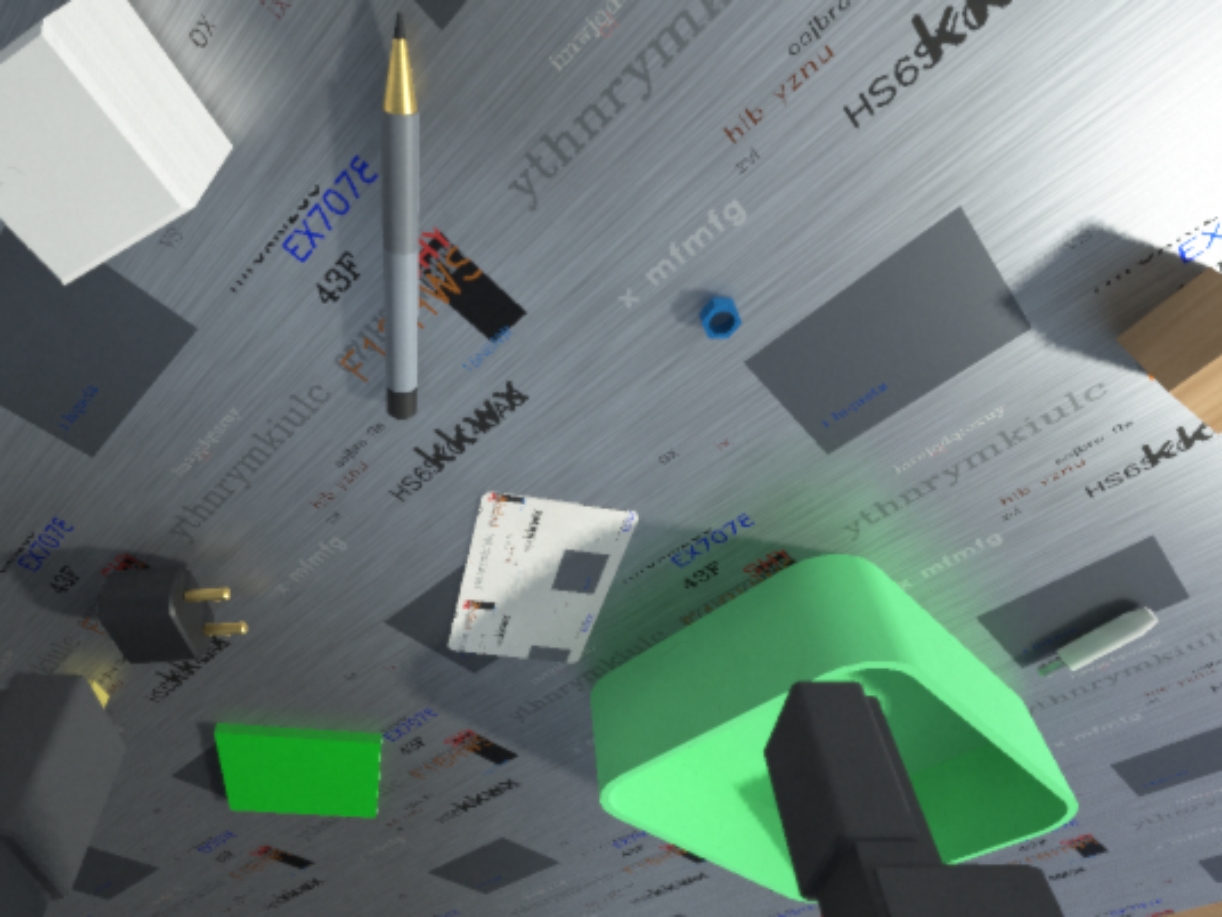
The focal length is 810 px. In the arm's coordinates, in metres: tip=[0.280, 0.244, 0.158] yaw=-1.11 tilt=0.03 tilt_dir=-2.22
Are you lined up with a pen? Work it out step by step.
Pen: pixel (400, 229)
Spot straight below the gripper: (468, 283)
Gap right in the picture: about -0.015 m
Gap up in the picture: about 0.019 m
Picture right, in the arm's axes = (cos(yaw), sin(yaw)) = (cos(-1.11), sin(-1.11)) = (0.445, -0.896)
Picture up, in the arm's axes = (-sin(yaw), cos(yaw)) = (0.896, 0.445)
Move = gap right * picture right + gap up * picture up = -0.015 * (0.445, -0.896) + 0.019 * (0.896, 0.445) = (0.010, 0.022) m
Goal = tip + move = (0.280, 0.244) + (0.010, 0.022) = (0.290, 0.266) m
Distance to move = sqrt(0.010^2 + 0.022^2) = 0.024 m
Lined up (within 0.02 m)? 0.024 >= 0.02, so no
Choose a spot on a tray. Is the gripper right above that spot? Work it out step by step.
Tray: pixel (755, 674)
Spot straight below the gripper: (468, 283)
Gap right in the picture: about 0.099 m
Gap up in the picture: about -0.126 m
Picture right, in the arm's axes = (cos(yaw), sin(yaw)) = (cos(-1.11), sin(-1.11)) = (0.445, -0.896)
Picture up, in the arm's axes = (-sin(yaw), cos(yaw)) = (0.896, 0.445)
Move = gap right * picture right + gap up * picture up = 0.099 * (0.445, -0.896) + (-0.126) * (0.896, 0.445) = (-0.069, -0.145) m
Goal = tip + move = (0.280, 0.244) + (-0.069, -0.145) = (0.211, 0.099) m
Distance to move = sqrt((-0.069)^2 + (-0.145)^2) = 0.161 m
Lined up (within 0.02 m)? 0.161 >= 0.02, so no
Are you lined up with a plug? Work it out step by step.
Plug: pixel (160, 614)
Spot straight below the gripper: (468, 283)
Gap right in the picture: about -0.105 m
Gap up in the picture: about -0.111 m
Picture right, in the arm's axes = (cos(yaw), sin(yaw)) = (cos(-1.11), sin(-1.11)) = (0.445, -0.896)
Picture up, in the arm's axes = (-sin(yaw), cos(yaw)) = (0.896, 0.445)
Move = gap right * picture right + gap up * picture up = -0.105 * (0.445, -0.896) + (-0.111) * (0.896, 0.445) = (-0.146, 0.045) m
Goal = tip + move = (0.280, 0.244) + (-0.146, 0.045) = (0.134, 0.289) m
Distance to move = sqrt((-0.146)^2 + 0.045^2) = 0.153 m
Lined up (within 0.02 m)? 0.153 >= 0.02, so no
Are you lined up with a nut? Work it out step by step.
Nut: pixel (723, 327)
Spot straight below the gripper: (468, 283)
Gap right in the picture: about 0.071 m
Gap up in the picture: about -0.011 m
Picture right, in the arm's axes = (cos(yaw), sin(yaw)) = (cos(-1.11), sin(-1.11)) = (0.445, -0.896)
Picture up, in the arm's axes = (-sin(yaw), cos(yaw)) = (0.896, 0.445)
Move = gap right * picture right + gap up * picture up = 0.071 * (0.445, -0.896) + (-0.011) * (0.896, 0.445) = (0.022, -0.069) m
Goal = tip + move = (0.280, 0.244) + (0.022, -0.069) = (0.302, 0.175) m
Distance to move = sqrt(0.022^2 + (-0.069)^2) = 0.072 m
Lined up (within 0.02 m)? 0.072 >= 0.02, so no
